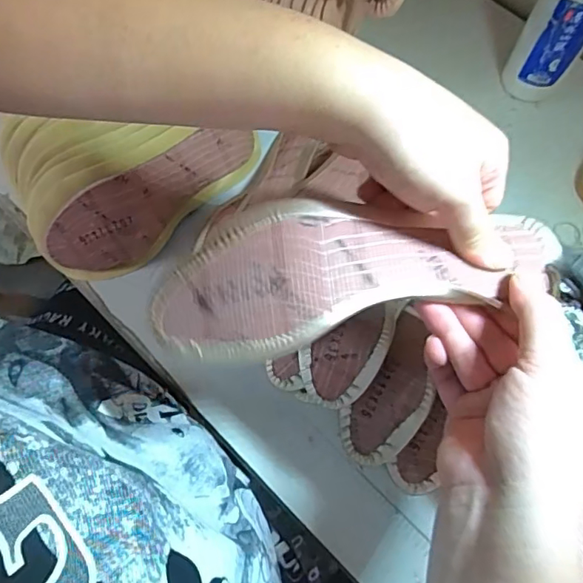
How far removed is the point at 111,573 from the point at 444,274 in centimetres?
20.2

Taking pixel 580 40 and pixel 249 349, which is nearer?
pixel 249 349

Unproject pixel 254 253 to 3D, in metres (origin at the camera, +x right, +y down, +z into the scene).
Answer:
(-0.019, -0.020, 0.268)

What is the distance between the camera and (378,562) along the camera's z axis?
419mm

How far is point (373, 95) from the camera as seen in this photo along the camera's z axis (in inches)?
8.91

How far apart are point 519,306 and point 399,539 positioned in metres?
0.257

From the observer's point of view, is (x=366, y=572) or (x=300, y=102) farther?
(x=366, y=572)

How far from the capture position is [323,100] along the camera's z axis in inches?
8.82

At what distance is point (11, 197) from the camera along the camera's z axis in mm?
531

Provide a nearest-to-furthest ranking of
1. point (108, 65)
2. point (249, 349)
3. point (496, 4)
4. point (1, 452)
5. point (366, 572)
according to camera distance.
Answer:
point (1, 452)
point (108, 65)
point (249, 349)
point (366, 572)
point (496, 4)

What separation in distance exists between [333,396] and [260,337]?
18.3 cm

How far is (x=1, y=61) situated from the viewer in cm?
21.3

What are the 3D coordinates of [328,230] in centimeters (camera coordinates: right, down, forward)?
(1.9, -3.1, 26.6)

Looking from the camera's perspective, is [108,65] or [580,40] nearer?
[108,65]

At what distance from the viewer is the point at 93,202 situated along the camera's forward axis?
1.477 ft

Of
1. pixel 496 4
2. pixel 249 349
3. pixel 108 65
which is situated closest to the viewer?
pixel 108 65

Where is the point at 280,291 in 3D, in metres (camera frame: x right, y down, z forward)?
(-0.006, 0.000, 0.261)

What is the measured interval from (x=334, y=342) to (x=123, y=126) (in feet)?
0.853

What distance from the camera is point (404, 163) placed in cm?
23.7

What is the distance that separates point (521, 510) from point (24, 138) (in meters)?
0.488

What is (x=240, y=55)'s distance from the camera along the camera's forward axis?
215mm

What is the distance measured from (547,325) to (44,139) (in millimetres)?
436

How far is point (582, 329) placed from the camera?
0.282 meters
